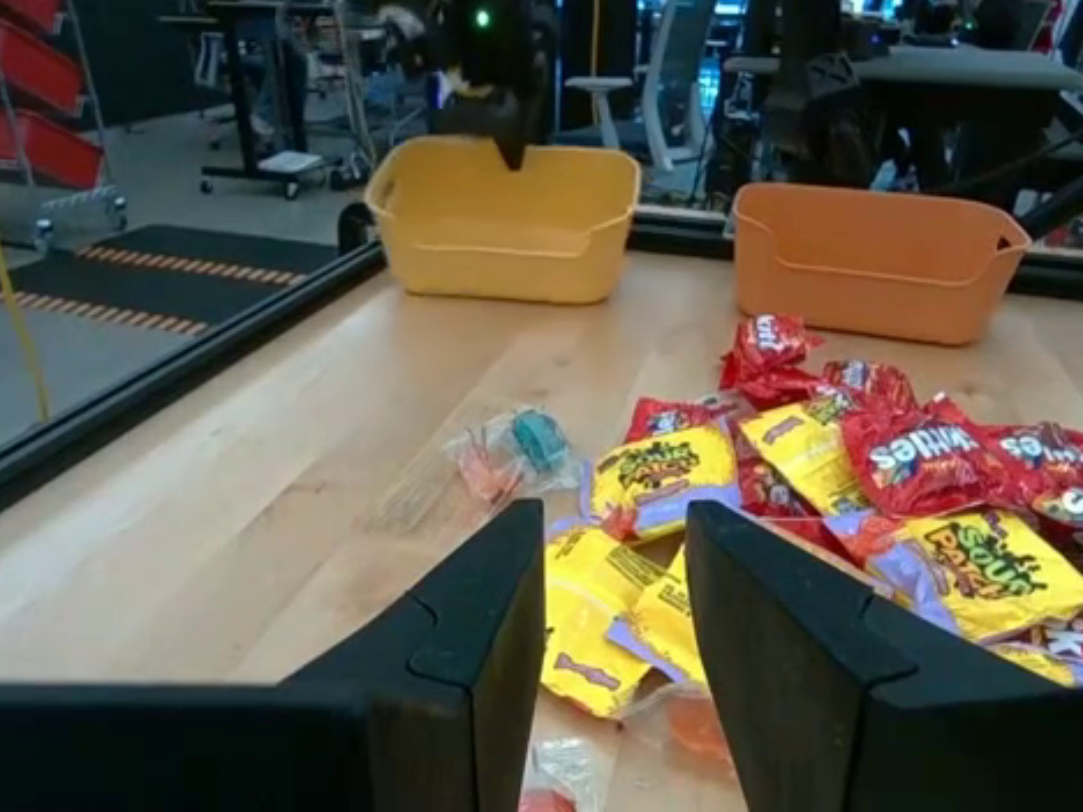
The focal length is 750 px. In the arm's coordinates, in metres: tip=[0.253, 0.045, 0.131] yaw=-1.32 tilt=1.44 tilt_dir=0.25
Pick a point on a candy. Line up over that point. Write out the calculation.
Candy: at (595, 572)
Spot straight below the gripper: below the picture
Error right in the picture: about 0.005 m
Error up in the picture: about 0.145 m
Picture right, in the arm's axes = (cos(yaw), sin(yaw)) = (cos(-1.32), sin(-1.32)) = (0.248, -0.969)
Picture up, in the arm's axes = (-sin(yaw), cos(yaw)) = (0.969, 0.248)
Move = error right * picture right + error up * picture up = 0.005 * (0.248, -0.969) + 0.145 * (0.969, 0.248) = (0.142, 0.031) m
New position = tip + move = (0.253, 0.045) + (0.142, 0.031) = (0.395, 0.076) m
Length of the move = sqrt(0.142^2 + 0.031^2) = 0.145 m
Lined up before moving (within 0.02 m)? 0.145 >= 0.02, so no
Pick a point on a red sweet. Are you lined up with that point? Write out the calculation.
Red sweet: at (931, 463)
Spot straight below the gripper: below the picture
Error right in the picture: about 0.147 m
Error up in the picture: about 0.179 m
Picture right, in the arm's axes = (cos(yaw), sin(yaw)) = (cos(-1.32), sin(-1.32)) = (0.248, -0.969)
Picture up, in the arm's axes = (-sin(yaw), cos(yaw)) = (0.969, 0.248)
Move = error right * picture right + error up * picture up = 0.147 * (0.248, -0.969) + 0.179 * (0.969, 0.248) = (0.210, -0.098) m
New position = tip + move = (0.253, 0.045) + (0.210, -0.098) = (0.463, -0.053) m
Length of the move = sqrt(0.210^2 + (-0.098)^2) = 0.232 m
Lined up (within 0.02 m)? 0.232 >= 0.02, so no
